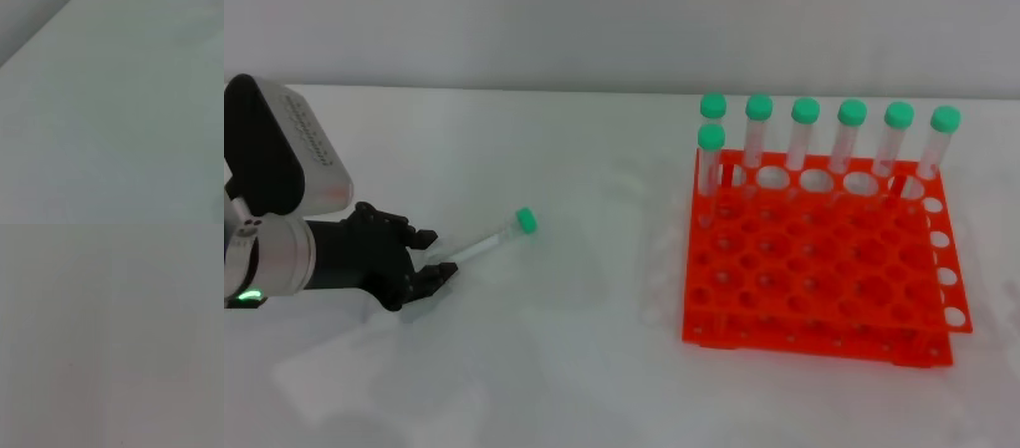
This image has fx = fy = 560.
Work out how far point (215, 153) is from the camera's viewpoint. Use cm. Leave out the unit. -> 26.7
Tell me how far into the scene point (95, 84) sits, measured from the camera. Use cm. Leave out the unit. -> 32.5
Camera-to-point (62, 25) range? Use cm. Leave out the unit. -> 37.5
